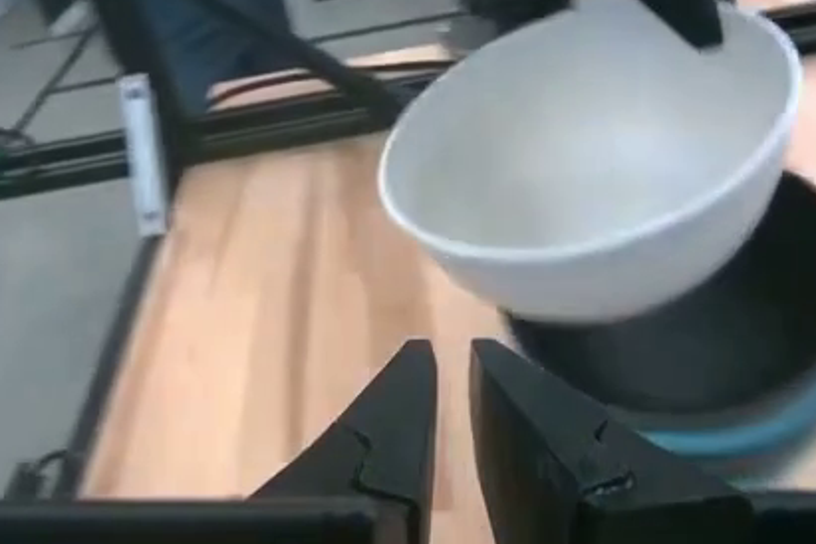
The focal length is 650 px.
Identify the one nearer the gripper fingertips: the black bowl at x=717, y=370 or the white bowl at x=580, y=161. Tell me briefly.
The closer one is the white bowl.
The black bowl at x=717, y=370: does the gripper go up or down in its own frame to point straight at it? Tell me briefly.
The gripper should go down.
